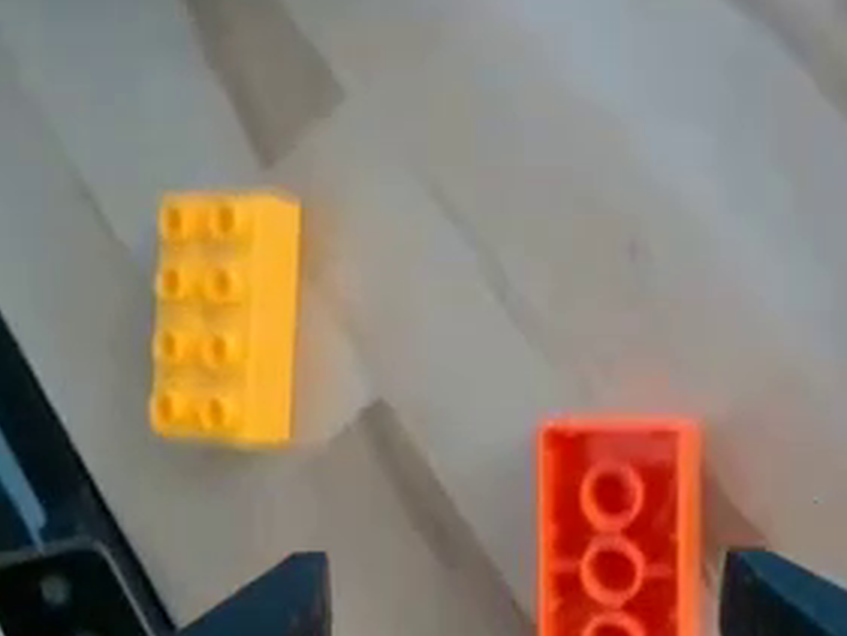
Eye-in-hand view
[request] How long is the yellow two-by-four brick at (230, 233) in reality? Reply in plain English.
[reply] Lengthwise, the yellow two-by-four brick at (230, 233) comes in at around 6.0 centimetres.
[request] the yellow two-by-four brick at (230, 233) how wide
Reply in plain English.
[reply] Measured across, the yellow two-by-four brick at (230, 233) comes to 3.5 centimetres.
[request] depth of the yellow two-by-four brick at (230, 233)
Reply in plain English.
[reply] The z-distance from the camera to the yellow two-by-four brick at (230, 233) is 24.0 centimetres.
